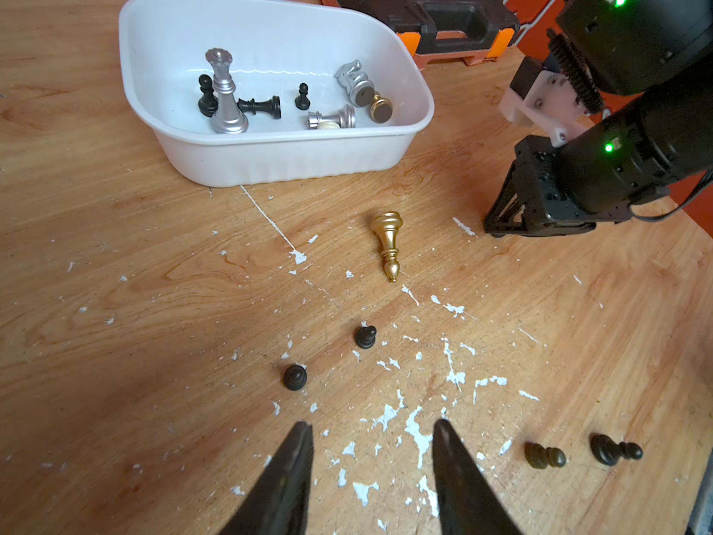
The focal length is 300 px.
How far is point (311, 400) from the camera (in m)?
0.210
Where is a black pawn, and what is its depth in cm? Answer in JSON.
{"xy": [208, 104], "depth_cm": 28.1}
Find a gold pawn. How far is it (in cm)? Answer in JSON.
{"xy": [388, 221], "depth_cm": 26.3}
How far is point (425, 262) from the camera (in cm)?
28.8
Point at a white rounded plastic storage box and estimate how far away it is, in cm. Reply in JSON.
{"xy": [289, 42], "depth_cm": 31.6}
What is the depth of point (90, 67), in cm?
27.7
